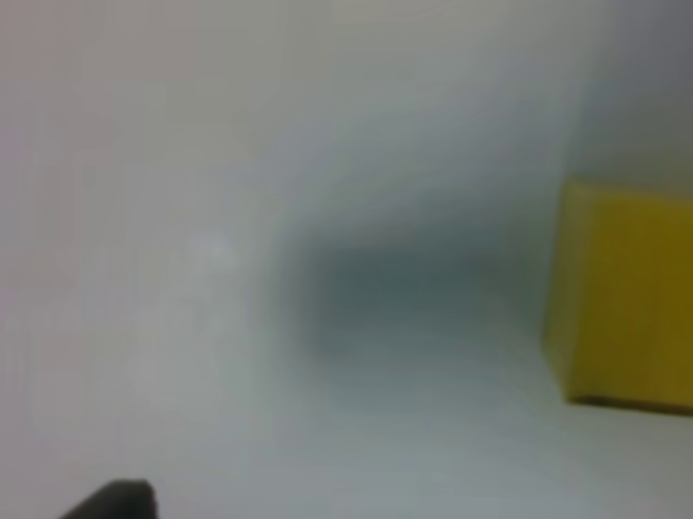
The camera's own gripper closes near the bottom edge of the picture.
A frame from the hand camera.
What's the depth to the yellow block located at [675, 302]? ~14.0 centimeters
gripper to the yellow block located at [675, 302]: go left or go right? Right
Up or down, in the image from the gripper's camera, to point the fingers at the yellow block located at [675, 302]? Up
